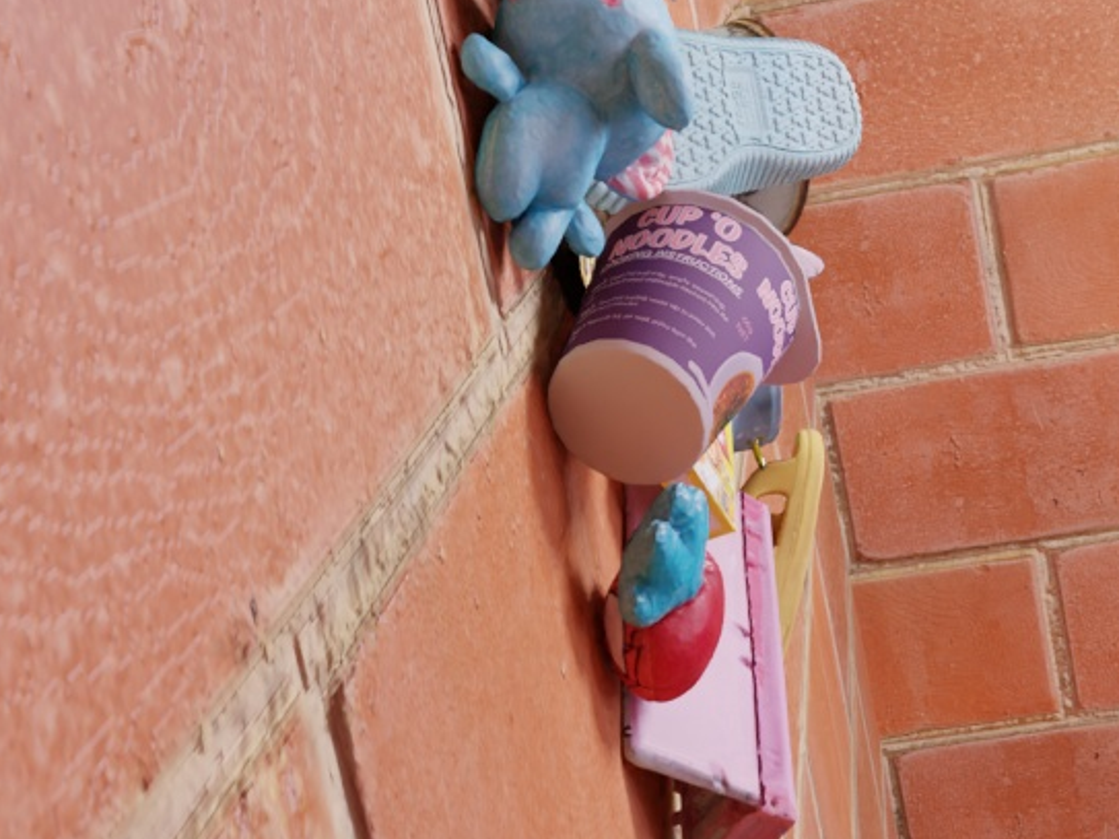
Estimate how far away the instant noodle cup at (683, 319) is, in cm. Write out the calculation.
Edges: (670, 189), (670, 484)
Physical size ≈ 15.0 cm
Size in pixels = 484 - 189 = 295 px
Focal length ≈ 1890 px
Depth = focal length * physical size / size in pixels = 1890 * 15.0 / 295 = 96.1 cm
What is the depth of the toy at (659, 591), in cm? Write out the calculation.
Edges: (667, 484), (666, 702)
Physical size ≈ 11.0 cm
Size in pixels = sqrt((667 - 666)^2 + (702 - 484)^2) = 218 px
Depth = focal length * physical size / size in pixels = 1890 * 11.0 / 218 = 95.4 cm
